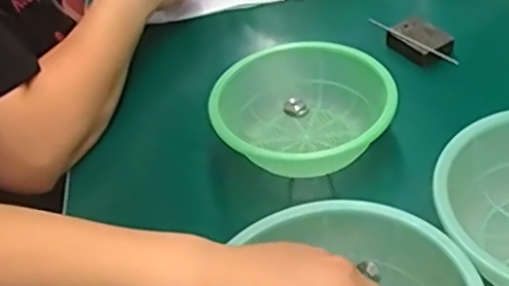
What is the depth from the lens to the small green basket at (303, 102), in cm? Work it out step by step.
Edges: (208, 107), (397, 107)
True span across the view ≈ 17.6 cm
Span in pixels = 397 - 208 = 189 px
Focal length ≈ 660 px
Distance from the camera = focal length * true span / span in pixels = 660 * 17.6 / 189 = 61.5 cm
